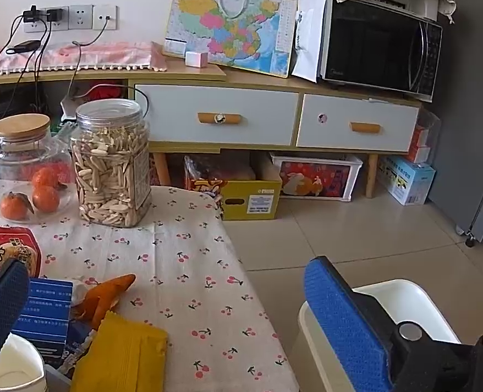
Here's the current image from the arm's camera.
Behind the yellow wrapper at (117, 386), at a greater camera distance, sits pixel (26, 24), by 660 mm.
The distance of the yellow wrapper at (117, 386) from the sideboard at (173, 118) is about 789 mm.
The camera sees the white bin at (418, 305) at a depth of 453 mm.
The distance from the camera to the sideboard at (173, 118) is 908 mm.
Seen from the camera, pixel (213, 66) lies at a depth of 974 mm.
The scene depth at pixel (167, 188) is 522 mm.
The vector from the white bin at (418, 305) to pixel (36, 157) has a length of 586 mm.
